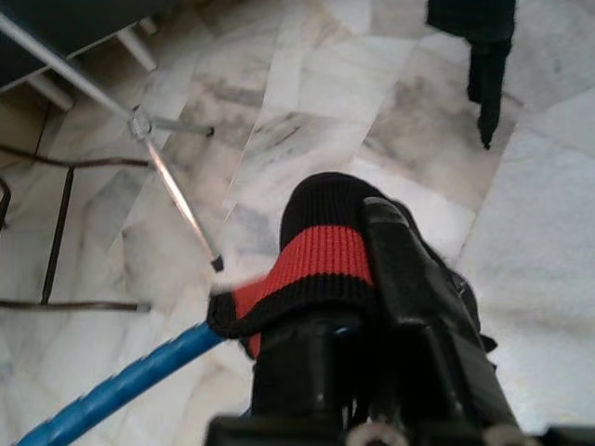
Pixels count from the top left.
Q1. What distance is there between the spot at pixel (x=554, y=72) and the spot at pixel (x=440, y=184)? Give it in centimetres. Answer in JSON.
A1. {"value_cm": 37.6}

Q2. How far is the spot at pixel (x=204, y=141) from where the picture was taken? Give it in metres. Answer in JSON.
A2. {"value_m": 1.108}

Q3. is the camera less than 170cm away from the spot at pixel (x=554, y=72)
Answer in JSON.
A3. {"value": true}

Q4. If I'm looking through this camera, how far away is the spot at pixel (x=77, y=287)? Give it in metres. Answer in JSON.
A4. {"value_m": 1.022}

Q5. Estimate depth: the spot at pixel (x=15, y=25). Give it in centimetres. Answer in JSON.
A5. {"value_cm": 57.7}

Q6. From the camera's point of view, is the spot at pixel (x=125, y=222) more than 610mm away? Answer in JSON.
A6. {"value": true}

